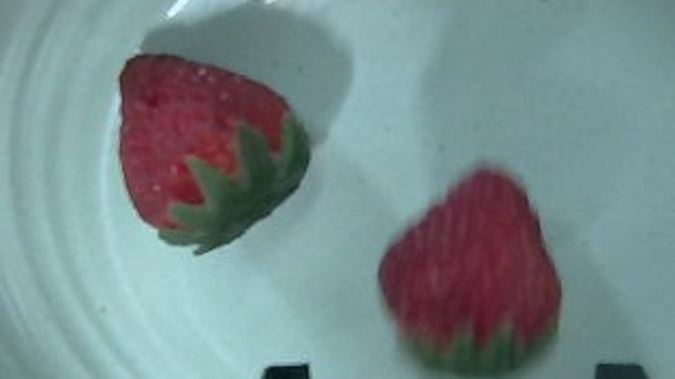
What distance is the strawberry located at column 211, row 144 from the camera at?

About 15.8 cm.

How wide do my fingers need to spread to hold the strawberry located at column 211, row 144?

Roughly 3.1 cm.

